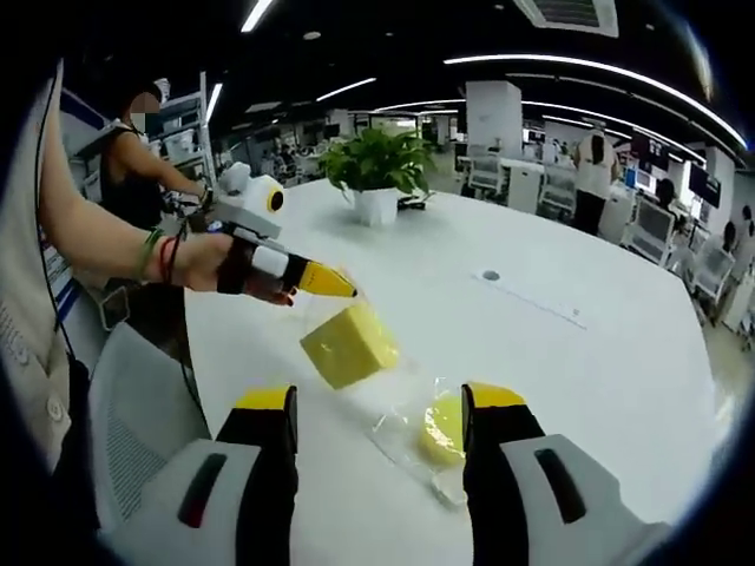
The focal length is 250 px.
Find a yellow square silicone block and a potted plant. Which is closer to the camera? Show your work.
Yellow square silicone block: pixel (352, 347), depth: about 22.3 cm
Potted plant: pixel (375, 164), depth: about 67.5 cm
Compare the depths: 22.3 < 67.5
Answer: yellow square silicone block
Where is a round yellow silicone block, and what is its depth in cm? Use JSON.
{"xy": [441, 442], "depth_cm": 20.7}
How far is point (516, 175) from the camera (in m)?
2.543
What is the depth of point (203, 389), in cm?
30.1
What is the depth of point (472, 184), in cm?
311.6
